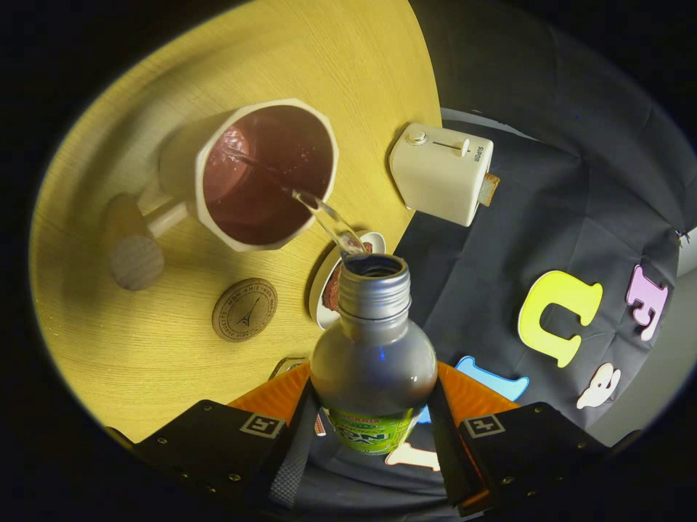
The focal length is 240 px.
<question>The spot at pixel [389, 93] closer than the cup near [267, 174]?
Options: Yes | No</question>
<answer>No</answer>
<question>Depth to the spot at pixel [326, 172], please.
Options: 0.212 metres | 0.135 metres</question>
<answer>0.135 metres</answer>
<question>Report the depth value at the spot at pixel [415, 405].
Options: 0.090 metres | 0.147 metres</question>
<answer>0.090 metres</answer>
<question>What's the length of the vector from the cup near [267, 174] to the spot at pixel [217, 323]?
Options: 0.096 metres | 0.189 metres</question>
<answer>0.189 metres</answer>
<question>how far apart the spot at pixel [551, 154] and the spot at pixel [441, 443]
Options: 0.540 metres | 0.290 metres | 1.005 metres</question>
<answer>1.005 metres</answer>
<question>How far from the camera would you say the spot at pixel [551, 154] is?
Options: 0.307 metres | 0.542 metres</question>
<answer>0.542 metres</answer>
